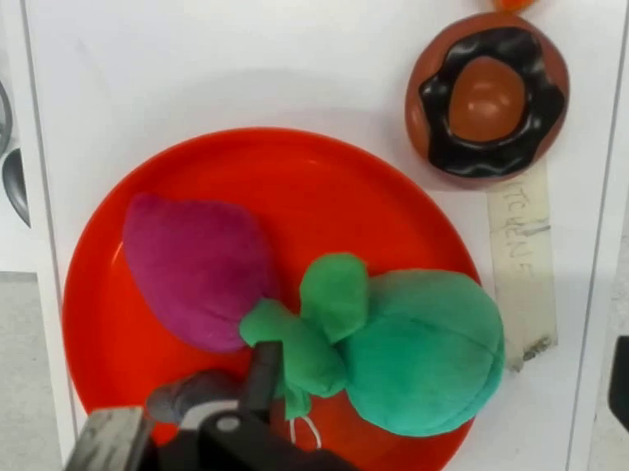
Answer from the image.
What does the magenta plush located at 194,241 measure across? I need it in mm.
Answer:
It's about 59 mm across.
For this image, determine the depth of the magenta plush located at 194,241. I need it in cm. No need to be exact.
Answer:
I'd say 23 cm.
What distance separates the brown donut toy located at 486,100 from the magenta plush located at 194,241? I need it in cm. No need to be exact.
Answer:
It comes to 12 cm.
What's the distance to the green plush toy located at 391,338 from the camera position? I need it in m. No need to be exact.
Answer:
Depth: 0.21 m.
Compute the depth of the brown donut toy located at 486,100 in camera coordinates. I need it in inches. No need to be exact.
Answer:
9 in, roughly.
